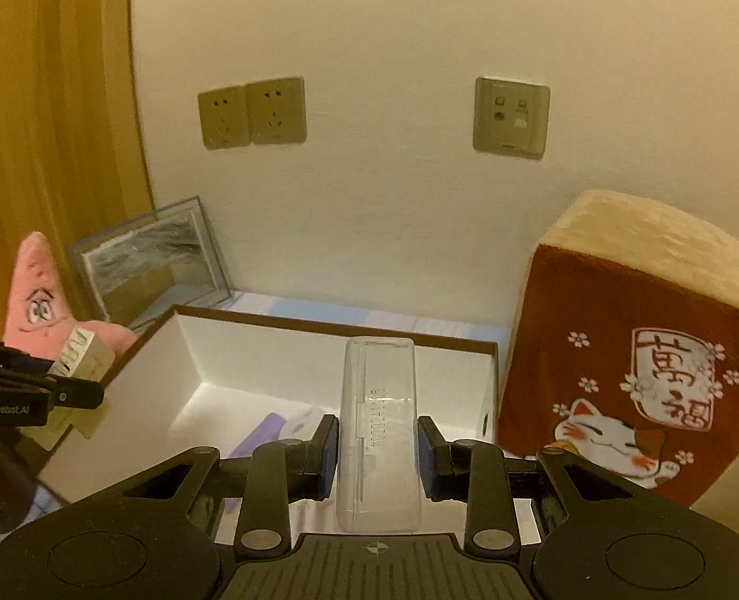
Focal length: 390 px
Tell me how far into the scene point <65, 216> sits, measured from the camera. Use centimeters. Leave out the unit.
43.2
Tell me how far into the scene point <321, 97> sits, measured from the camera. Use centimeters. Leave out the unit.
45.4
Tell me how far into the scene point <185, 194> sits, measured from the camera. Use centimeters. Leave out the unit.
58.2
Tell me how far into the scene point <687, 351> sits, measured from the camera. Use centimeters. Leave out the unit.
21.3
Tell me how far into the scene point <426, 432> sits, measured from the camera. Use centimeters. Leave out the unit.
11.4
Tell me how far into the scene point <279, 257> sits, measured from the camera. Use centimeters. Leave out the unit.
59.5
